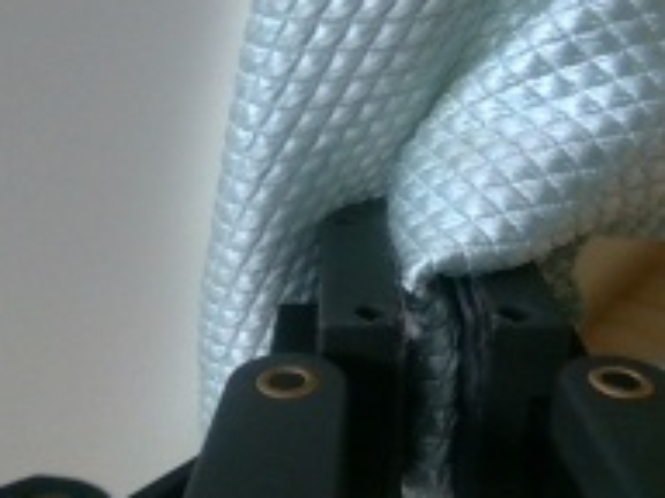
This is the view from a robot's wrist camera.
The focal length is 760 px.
The point at (351, 98) has a depth from the camera of 9 centimeters.
The range from the camera to the cloth at (503, 74) is 9 centimeters.
The distance between the lens and the point at (538, 63) is 9 centimeters.
The z-distance from the camera to the point at (306, 337) is 9 centimeters.
The z-distance from the camera to the point at (296, 330) is 9 centimeters.
Measured from the camera, the point at (656, 188) is 9 centimeters away.
The depth of the point at (580, 36) is 8 centimeters.
The point at (583, 357) appears at a camera distance of 8 centimeters.
